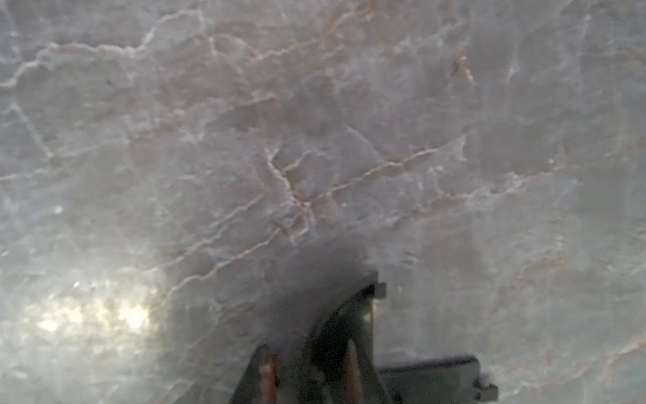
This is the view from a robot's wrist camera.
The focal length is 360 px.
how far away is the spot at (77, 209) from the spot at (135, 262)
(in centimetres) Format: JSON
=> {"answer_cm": 1.7}
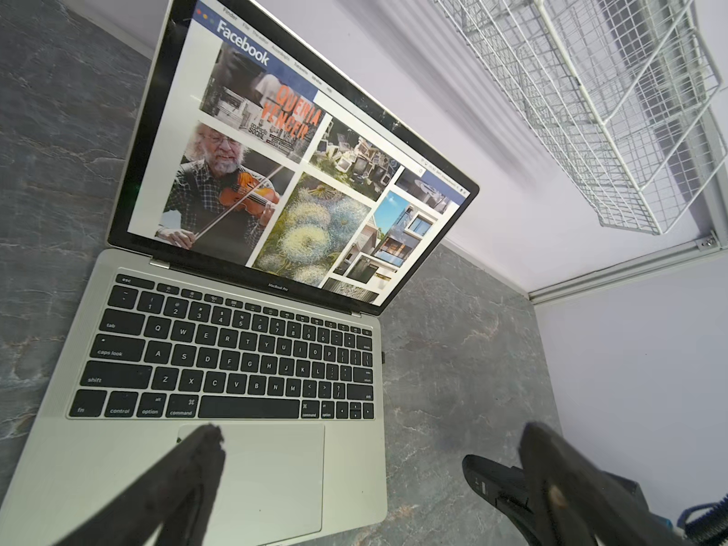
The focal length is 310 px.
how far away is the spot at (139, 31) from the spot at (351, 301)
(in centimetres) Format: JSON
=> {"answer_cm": 37.6}
